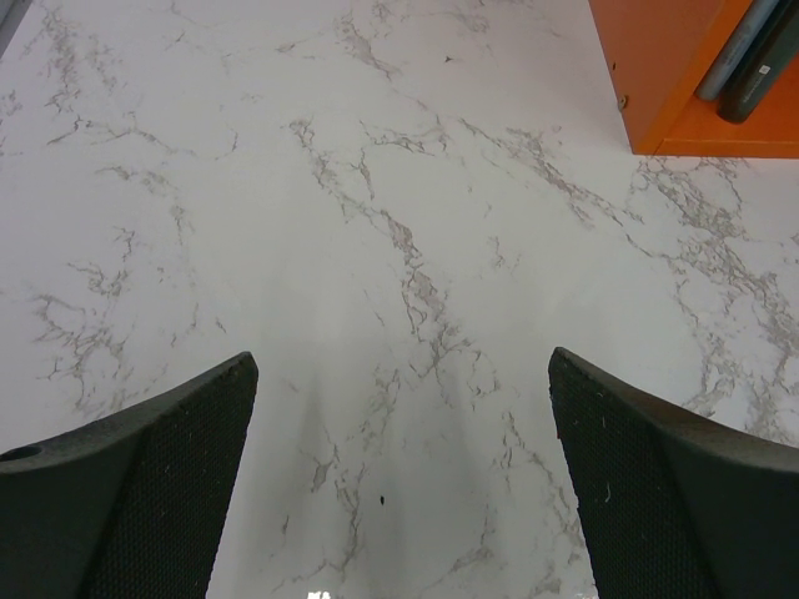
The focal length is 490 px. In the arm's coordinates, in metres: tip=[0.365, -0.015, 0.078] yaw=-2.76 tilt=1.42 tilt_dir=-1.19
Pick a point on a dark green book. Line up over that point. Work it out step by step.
Dark green book: pixel (775, 46)
Where the gripper would land: (402, 425)
Offset right in the picture ≈ 0.187 m
Offset up in the picture ≈ 0.171 m
Picture right, in the arm's axes = (cos(yaw), sin(yaw)) = (cos(-2.76), sin(-2.76)) = (-0.928, -0.372)
Picture up, in the arm's axes = (-sin(yaw), cos(yaw)) = (0.372, -0.928)
Move = offset right × picture right + offset up × picture up = 0.187 × (-0.928, -0.372) + 0.171 × (0.372, -0.928) = (-0.110, -0.228) m
Target = tip + move = (0.365, -0.015) + (-0.110, -0.228) = (0.255, -0.243) m
Length of the move = √((-0.110)² + (-0.228)²) = 0.253 m
Already lined up (within 0.02 m)? 0.253 ≥ 0.02, so no
